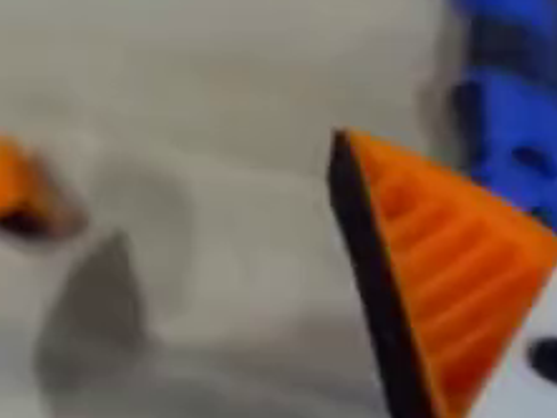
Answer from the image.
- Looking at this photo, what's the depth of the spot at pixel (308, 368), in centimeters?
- About 39.6 cm.
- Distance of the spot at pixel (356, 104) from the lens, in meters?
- It's 0.411 m away.
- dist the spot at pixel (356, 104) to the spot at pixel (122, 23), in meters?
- I get 0.109 m.
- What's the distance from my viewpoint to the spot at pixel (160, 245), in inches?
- Maybe 15.6 in.
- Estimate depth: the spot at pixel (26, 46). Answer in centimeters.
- It's 40.2 cm away.
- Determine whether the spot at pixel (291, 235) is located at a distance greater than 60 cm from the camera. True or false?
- False
